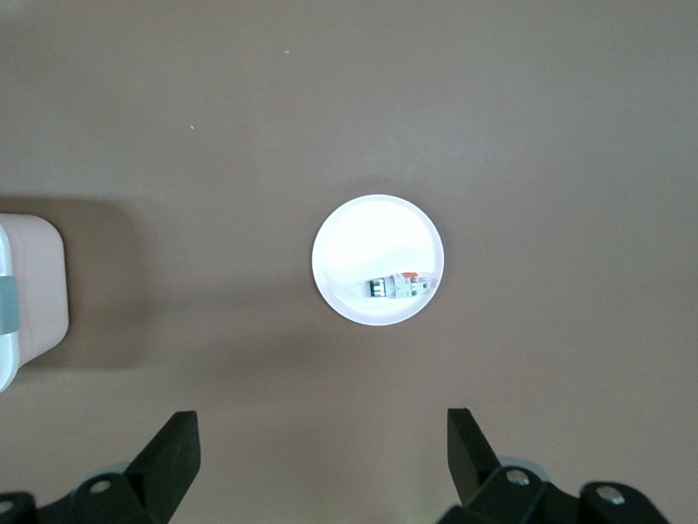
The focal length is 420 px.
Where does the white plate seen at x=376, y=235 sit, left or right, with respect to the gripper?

Right.

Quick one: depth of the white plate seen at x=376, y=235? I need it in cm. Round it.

60 cm.

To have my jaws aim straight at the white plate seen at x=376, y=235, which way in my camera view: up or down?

Up.

